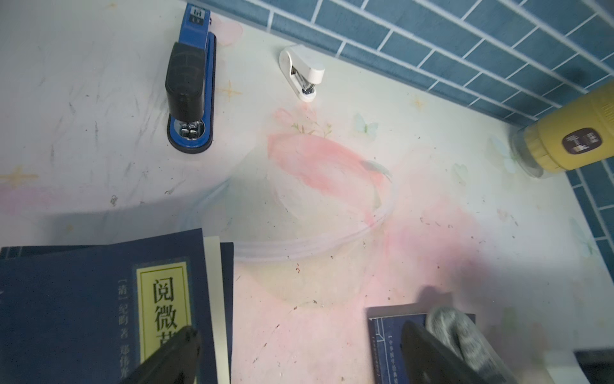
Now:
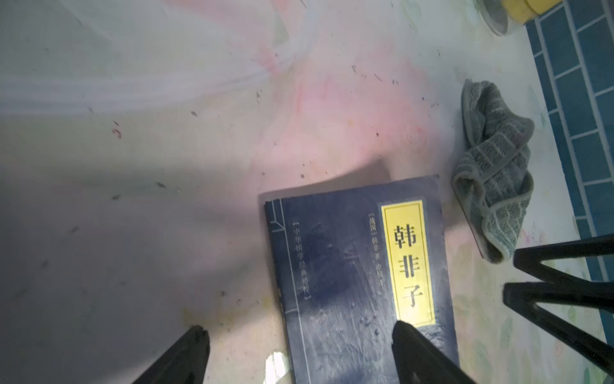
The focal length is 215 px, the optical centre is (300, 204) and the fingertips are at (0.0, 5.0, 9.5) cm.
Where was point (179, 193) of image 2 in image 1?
[323, 307]
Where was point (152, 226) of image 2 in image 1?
[310, 327]
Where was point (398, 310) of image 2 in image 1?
out of view
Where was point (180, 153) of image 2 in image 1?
[324, 282]
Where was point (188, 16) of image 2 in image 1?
[331, 198]
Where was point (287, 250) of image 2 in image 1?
[385, 356]
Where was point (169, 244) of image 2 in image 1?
[317, 340]
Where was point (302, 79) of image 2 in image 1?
[389, 230]
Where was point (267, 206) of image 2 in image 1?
[373, 322]
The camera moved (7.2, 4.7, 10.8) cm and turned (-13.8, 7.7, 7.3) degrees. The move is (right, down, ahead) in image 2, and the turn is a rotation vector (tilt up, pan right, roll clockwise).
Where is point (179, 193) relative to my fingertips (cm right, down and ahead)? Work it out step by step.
In image 1: (323, 307)
Lens distortion: small
Without the rotation = (323, 307) rotated by (13.8, -7.7, -7.3) degrees = (302, 247)
Shift in x = 302 - 179 = 123 px
Pixels from centre = 302 - 300 = 2 px
Depth = (focal length * move right - pixels from centre * move ahead) / shift = (215 * 7.2 - 2 * 10.8) / 123 = (1548 - 21.6) / 123 = 1526.4 / 123 = 12.4 cm
Right of the camera = (x - centre x) * depth / focal length = (179 - 300) * 12.4 / 215 = -7.0 cm
Down from the camera = (y - centre y) * depth / focal length = (193 - 204) * 12.4 / 215 = -0.6 cm
Offset = (right, down, depth) - fingertips = (-7.0, -0.6, 12.4) - (0.0, 5.0, 9.5) = (-7.0, -5.6, 2.9) cm
Would the fingertips close on that exact spot? no
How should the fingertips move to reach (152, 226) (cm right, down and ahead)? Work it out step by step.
In image 1: (310, 327)
Lens distortion: small
Without the rotation = (310, 327) rotated by (13.8, -7.7, -7.3) degrees = (292, 265)
Shift in x = 292 - 152 = 140 px
Pixels from centre = 292 - 300 = -8 px
Depth = (focal length * move right - pixels from centre * move ahead) / shift = (215 * 7.2 - (-8) * 10.8) / 140 = (1548 - (-86.4)) / 140 = 1634.4 / 140 = 11.7 cm
Right of the camera = (x - centre x) * depth / focal length = (152 - 300) * 11.7 / 215 = -8.1 cm
Down from the camera = (y - centre y) * depth / focal length = (226 - 204) * 11.7 / 215 = 1.2 cm
Offset = (right, down, depth) - fingertips = (-8.1, 1.2, 11.7) - (0.0, 5.0, 9.5) = (-8.1, -3.8, 2.2) cm
Would the fingertips close on that exact spot? no
